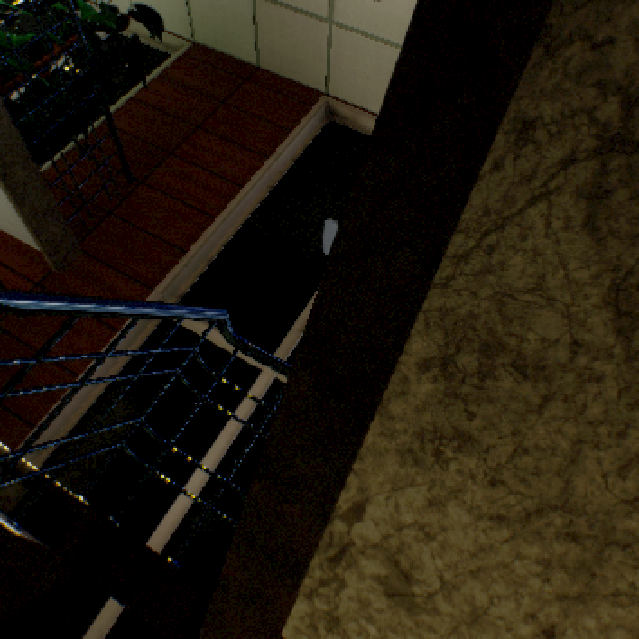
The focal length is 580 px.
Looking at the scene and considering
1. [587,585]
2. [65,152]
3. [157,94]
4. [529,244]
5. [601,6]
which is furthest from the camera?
[157,94]

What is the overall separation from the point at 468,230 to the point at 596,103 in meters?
0.32

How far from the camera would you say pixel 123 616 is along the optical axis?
14.4 feet

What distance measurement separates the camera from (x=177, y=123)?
6.52 meters

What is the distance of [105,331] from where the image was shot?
523 centimetres

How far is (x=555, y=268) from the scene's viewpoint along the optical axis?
3.57ft

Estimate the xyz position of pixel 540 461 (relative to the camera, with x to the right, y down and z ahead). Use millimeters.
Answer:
(467, 288, 1259)

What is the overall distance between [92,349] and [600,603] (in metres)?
4.62

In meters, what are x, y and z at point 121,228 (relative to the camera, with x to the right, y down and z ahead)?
(-1.99, -0.96, 5.78)

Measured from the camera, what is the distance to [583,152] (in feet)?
3.24

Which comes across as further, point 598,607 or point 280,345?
point 280,345

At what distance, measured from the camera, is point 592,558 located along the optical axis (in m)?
1.30

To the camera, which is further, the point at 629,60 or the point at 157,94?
the point at 157,94

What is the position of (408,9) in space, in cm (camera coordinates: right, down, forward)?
(89, -309, 539)

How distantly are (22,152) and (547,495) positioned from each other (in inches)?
177

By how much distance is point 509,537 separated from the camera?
136cm

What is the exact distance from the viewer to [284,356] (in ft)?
17.4

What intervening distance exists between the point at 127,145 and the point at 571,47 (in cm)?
618

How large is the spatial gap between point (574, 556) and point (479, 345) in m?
0.52

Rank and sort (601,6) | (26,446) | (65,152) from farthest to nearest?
(65,152) > (26,446) > (601,6)

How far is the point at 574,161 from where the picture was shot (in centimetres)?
100

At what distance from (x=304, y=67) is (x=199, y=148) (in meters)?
1.65

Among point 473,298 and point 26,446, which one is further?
point 26,446
